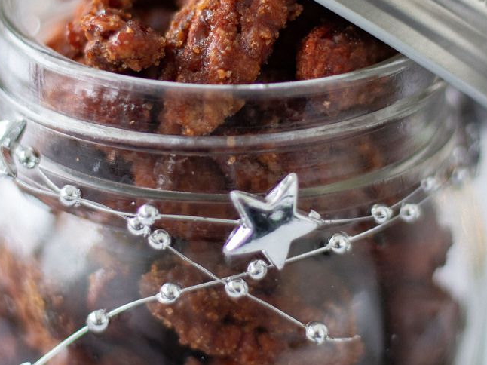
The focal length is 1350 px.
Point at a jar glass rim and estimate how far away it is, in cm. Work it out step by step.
Position in the image: (164, 86)
Opposite edges: (5, 32), (408, 69)
Size in pixels = sqrt((408 - 5)**2 + (69 - 32)**2) = 405 px
Real size ~ 6.2 cm
Depth = focal length * real size / size in pixels = 1350 * 6.2 / 405 = 20.7 cm
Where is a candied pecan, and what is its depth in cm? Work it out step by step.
Position in the image: (261, 323)
Opposite edges: (142, 292), (361, 343)
Size in pixels = sqrt((361 - 142)**2 + (343 - 292)**2) = 225 px
Real size ~ 3.4 cm
Depth = focal length * real size / size in pixels = 1350 * 3.4 / 225 = 20.4 cm
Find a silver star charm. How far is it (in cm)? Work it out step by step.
Position in the image: (270, 222)
Opposite edges: (225, 253), (296, 204)
Size in pixels = sqrt((296 - 225)**2 + (253 - 204)**2) = 86 px
Real size ~ 1.3 cm
Depth = focal length * real size / size in pixels = 1350 * 1.3 / 86 = 20.4 cm
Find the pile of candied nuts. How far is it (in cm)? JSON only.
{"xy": [184, 5], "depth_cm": 22.1}
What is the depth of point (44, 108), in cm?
21.6
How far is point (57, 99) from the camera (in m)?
0.212
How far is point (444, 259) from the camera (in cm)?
22.6
